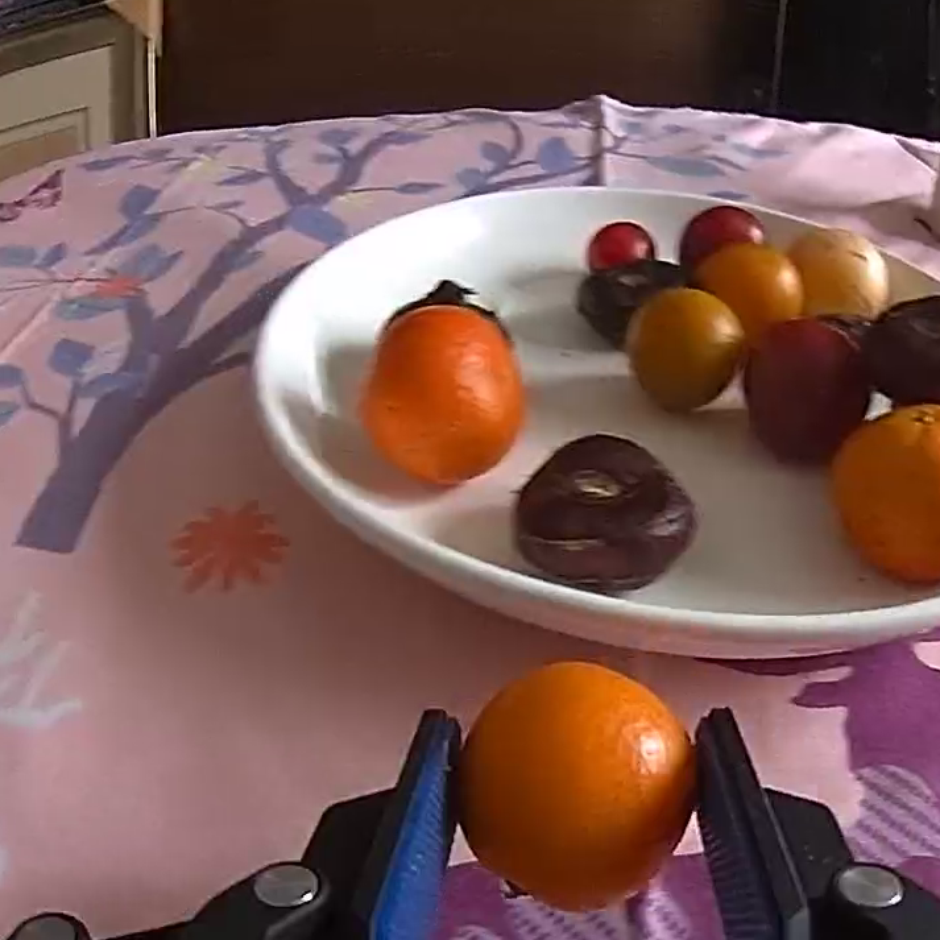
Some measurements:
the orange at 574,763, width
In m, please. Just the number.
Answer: 0.034
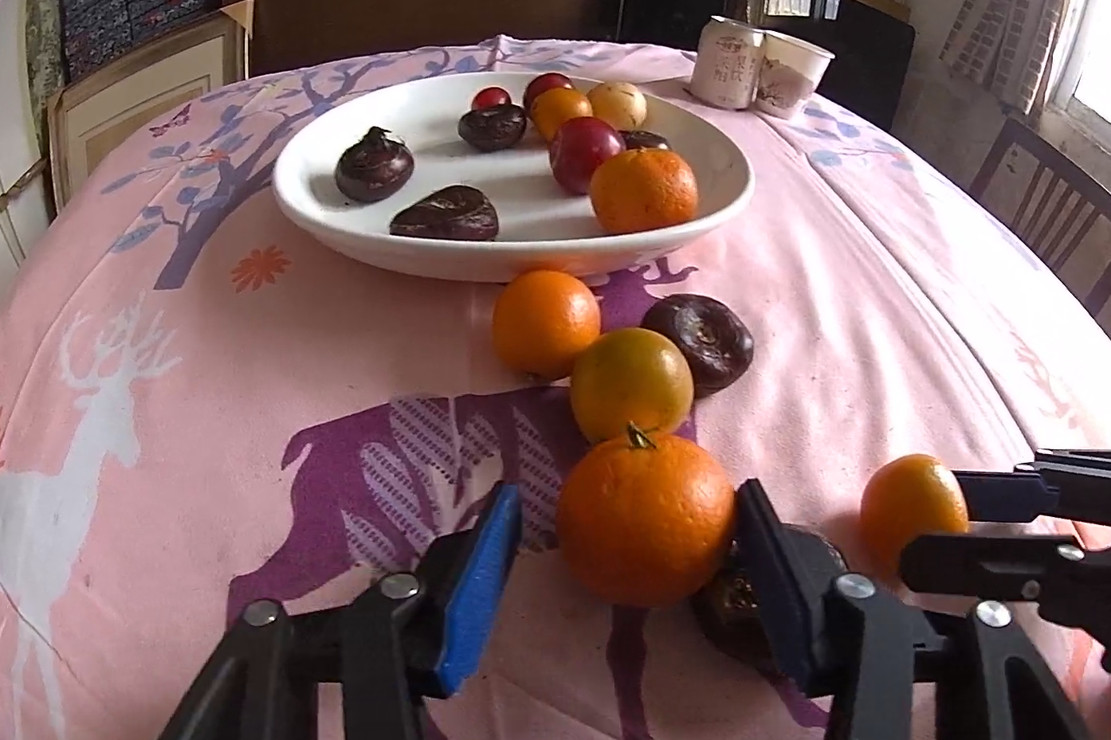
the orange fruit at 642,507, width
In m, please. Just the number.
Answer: 0.039
